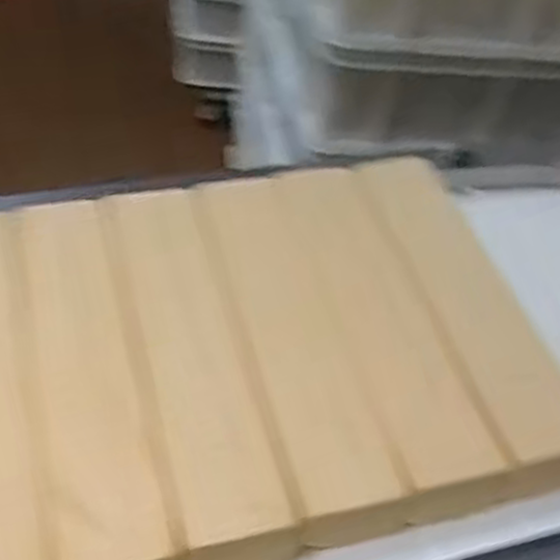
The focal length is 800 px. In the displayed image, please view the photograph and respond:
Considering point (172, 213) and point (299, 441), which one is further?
point (172, 213)

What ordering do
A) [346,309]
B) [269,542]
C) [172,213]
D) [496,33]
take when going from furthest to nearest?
[496,33], [172,213], [346,309], [269,542]

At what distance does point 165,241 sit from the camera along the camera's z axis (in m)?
0.685

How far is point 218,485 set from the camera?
517mm

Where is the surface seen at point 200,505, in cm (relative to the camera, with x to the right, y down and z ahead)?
(-5.1, 14.5, 50.6)

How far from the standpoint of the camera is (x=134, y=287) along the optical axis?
0.645m

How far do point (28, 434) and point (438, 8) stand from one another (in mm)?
597

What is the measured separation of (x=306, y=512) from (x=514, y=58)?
0.617m

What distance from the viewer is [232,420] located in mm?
555

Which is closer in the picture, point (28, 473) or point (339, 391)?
point (28, 473)

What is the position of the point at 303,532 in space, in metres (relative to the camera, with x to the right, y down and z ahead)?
(0.015, 0.164, 0.505)

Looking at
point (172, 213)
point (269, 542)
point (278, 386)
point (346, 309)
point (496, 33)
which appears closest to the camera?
point (269, 542)

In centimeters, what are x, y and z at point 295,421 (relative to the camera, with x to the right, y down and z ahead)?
(1.1, 10.0, 55.8)

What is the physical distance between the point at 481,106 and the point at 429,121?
0.201 feet

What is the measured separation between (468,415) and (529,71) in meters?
0.491

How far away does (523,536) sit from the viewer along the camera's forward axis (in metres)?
0.540

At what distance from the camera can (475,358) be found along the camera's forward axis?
602 millimetres

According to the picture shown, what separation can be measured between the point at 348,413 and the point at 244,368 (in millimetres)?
85

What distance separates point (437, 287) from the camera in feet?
2.151

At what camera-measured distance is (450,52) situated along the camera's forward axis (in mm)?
890

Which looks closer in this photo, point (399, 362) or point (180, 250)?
point (399, 362)

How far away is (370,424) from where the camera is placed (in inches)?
22.10

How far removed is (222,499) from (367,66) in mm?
567
